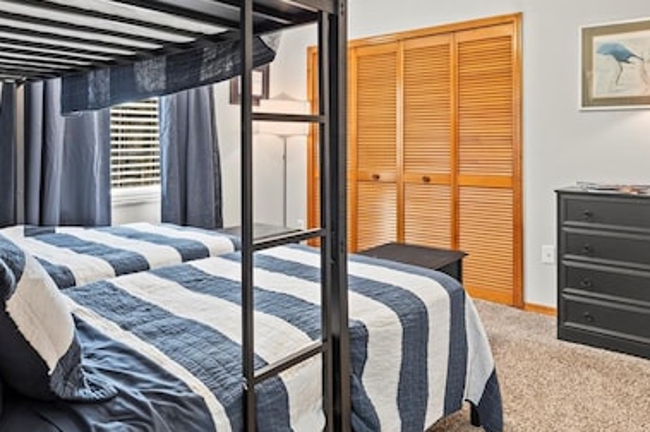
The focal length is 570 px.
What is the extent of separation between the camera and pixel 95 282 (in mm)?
2319

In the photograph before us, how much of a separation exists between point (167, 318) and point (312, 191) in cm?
351

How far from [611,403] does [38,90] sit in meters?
3.56

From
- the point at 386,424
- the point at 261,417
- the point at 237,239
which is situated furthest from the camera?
the point at 237,239

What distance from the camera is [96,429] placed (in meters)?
1.19

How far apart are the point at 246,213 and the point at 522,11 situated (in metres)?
3.39

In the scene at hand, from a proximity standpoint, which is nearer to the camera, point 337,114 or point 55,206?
point 337,114

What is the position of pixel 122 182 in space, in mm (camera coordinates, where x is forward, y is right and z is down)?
(4408, -1607, -268)

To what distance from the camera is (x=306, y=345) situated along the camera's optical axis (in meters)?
1.73

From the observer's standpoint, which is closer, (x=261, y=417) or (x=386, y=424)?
(x=261, y=417)

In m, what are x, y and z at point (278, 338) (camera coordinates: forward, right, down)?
(1.72, -0.14, 0.36)

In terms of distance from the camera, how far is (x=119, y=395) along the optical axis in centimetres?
131

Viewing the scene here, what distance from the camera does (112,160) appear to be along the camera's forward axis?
14.1 feet

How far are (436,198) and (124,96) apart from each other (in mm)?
2680

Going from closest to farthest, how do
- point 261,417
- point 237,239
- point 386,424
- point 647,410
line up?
1. point 261,417
2. point 386,424
3. point 647,410
4. point 237,239

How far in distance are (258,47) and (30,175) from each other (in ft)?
7.22

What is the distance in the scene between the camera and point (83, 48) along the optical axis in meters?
2.20

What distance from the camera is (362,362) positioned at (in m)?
1.90

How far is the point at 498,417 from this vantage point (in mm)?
2389

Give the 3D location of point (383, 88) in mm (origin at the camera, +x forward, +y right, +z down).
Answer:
(4755, 486, -1084)

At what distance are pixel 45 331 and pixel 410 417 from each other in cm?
130

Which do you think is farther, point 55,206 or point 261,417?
point 55,206

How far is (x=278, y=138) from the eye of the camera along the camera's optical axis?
540 centimetres
